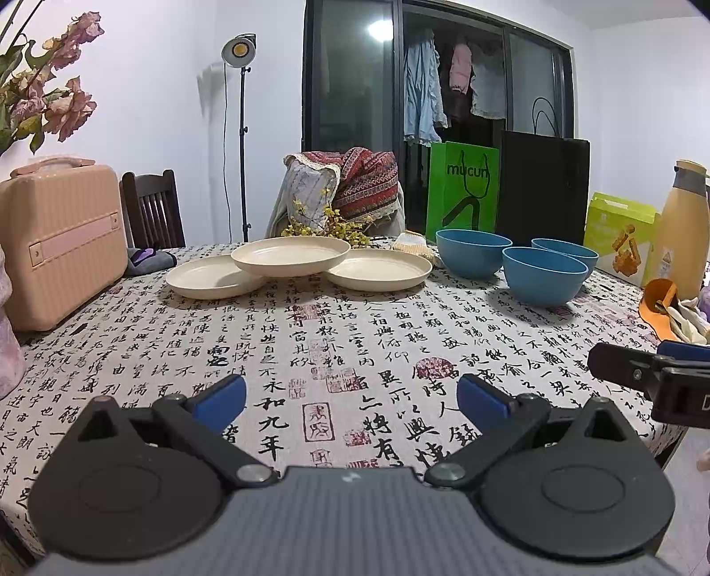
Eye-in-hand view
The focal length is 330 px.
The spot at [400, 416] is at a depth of 0.26 m.
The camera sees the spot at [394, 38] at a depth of 1.86 m.
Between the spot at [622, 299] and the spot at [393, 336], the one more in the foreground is the spot at [393, 336].
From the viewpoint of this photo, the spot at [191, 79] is 1.33 m away.
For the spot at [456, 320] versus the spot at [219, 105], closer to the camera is the spot at [456, 320].
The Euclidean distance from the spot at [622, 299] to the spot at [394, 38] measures 2.31 m.
